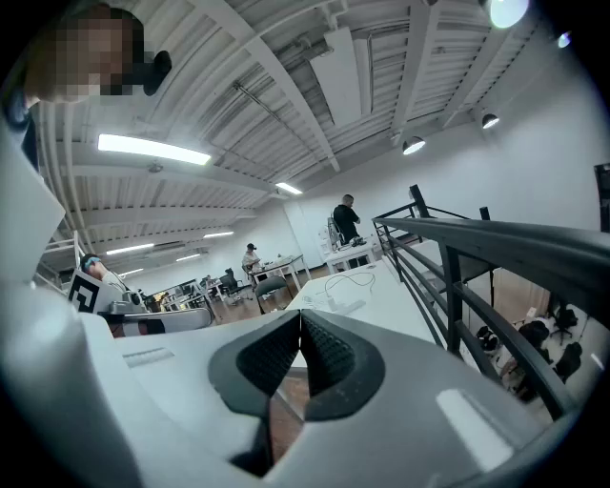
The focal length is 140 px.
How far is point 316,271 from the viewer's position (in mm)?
4325

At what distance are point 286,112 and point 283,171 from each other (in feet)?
5.740

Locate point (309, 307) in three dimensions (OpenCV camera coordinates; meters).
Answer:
(0.031, 0.343, 0.690)

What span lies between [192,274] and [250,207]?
346.0 centimetres

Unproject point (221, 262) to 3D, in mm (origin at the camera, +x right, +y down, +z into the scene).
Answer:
(-3273, 907, 5288)

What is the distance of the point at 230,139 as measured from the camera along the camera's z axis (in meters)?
1.785

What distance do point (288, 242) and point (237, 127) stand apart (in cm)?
360.7

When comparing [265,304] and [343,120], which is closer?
[343,120]

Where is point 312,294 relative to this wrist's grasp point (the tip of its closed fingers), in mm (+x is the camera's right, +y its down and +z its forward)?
(63, 287, 764)

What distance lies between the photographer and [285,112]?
168.7 centimetres

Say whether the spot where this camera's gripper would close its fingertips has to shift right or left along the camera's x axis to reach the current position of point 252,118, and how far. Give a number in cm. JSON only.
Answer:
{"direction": "left", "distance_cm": 69.7}

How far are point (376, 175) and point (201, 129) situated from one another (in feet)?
13.043

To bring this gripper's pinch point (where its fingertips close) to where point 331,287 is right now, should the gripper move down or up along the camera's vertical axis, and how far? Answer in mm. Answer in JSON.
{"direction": "down", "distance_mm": 239}

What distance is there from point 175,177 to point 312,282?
2288 millimetres

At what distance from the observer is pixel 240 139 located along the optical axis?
6.168 ft

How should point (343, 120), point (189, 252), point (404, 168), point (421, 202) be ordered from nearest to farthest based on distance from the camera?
point (343, 120) → point (421, 202) → point (404, 168) → point (189, 252)

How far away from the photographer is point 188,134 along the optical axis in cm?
131.3

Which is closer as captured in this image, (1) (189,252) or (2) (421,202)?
(2) (421,202)

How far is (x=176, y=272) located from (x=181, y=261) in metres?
0.443

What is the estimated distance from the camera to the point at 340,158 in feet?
12.656

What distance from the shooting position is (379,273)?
0.747m

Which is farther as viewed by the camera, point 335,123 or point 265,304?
point 265,304

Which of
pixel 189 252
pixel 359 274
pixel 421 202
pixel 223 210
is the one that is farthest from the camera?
pixel 189 252

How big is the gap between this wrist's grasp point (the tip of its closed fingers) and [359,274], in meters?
0.862

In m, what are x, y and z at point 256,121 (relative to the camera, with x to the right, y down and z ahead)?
(-0.660, -1.693, 1.657)

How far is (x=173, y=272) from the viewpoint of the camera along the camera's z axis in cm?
416.1

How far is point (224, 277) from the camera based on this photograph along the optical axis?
431.5 cm
